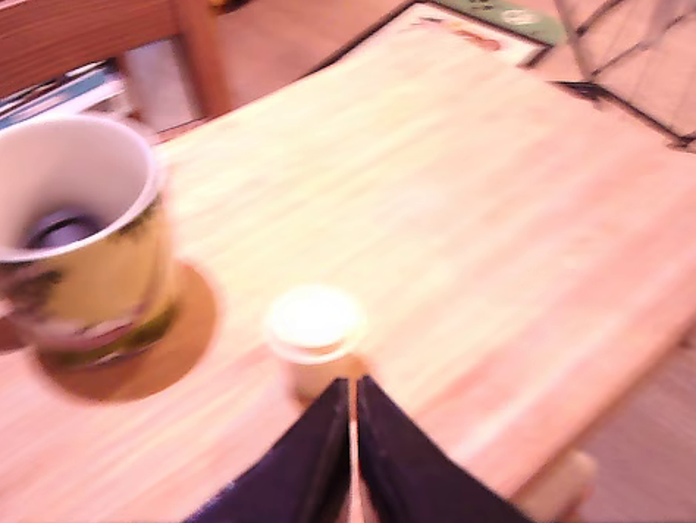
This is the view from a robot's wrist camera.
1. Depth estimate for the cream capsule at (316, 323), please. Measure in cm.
25.1 centimeters.
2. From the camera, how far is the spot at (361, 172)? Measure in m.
0.372 meters.
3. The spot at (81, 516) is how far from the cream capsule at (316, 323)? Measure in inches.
4.4 inches.
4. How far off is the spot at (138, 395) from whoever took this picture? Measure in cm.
27.6 centimeters.
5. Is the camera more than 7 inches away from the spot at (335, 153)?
Yes.
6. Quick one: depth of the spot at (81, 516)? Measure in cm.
24.3 centimeters.
